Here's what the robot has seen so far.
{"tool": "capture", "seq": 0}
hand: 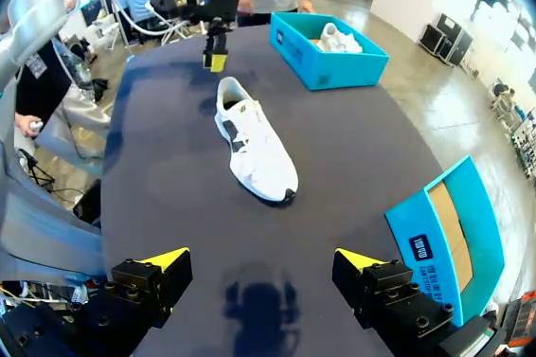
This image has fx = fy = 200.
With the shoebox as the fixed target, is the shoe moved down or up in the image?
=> Up
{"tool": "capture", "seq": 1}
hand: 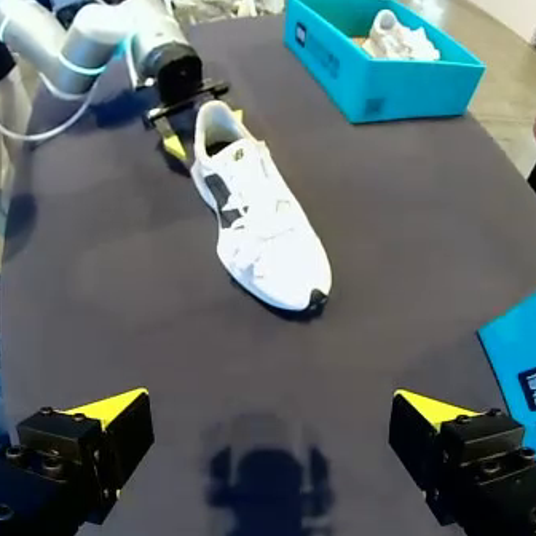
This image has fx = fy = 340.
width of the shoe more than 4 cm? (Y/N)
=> Y
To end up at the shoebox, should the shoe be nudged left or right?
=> Right
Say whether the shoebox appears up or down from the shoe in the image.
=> Up
